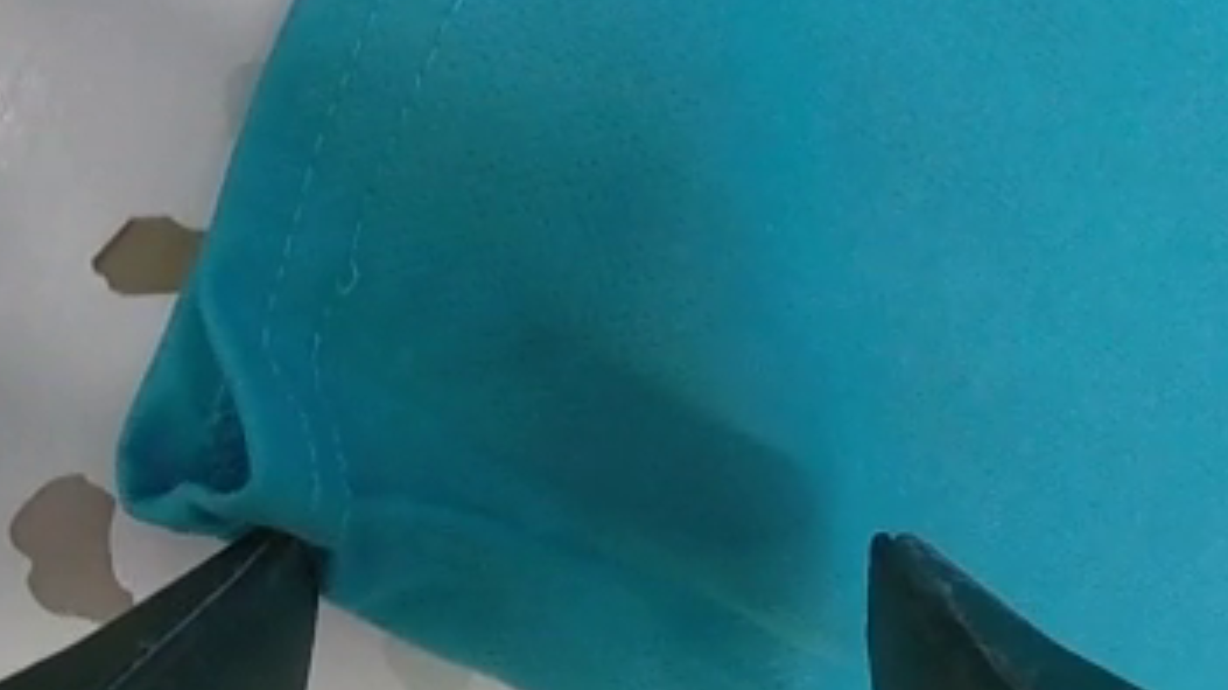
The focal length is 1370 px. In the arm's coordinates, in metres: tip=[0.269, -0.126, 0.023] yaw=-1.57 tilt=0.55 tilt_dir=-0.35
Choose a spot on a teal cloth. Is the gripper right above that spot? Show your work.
Teal cloth: at (1037, 29)
Going straight down, the gripper lands at: (563, 509)
Offset right in the picture: about 0.055 m
Offset up in the picture: about 0.055 m
Picture right, in the arm's axes = (cos(yaw), sin(yaw)) = (cos(-1.57), sin(-1.57)) = (0.001, -1.000)
Picture up, in the arm's axes = (-sin(yaw), cos(yaw)) = (1.000, 0.001)
Move = offset right * picture right + offset up * picture up = 0.055 * (0.001, -1.000) + 0.055 * (1.000, 0.001) = (0.055, -0.055) m
Goal = tip + move = (0.269, -0.126) + (0.055, -0.055) = (0.324, -0.181) m
Distance to move = sqrt(0.055^2 + (-0.055)^2) = 0.078 m
Lined up (within 0.02 m)? 0.078 >= 0.02, so no
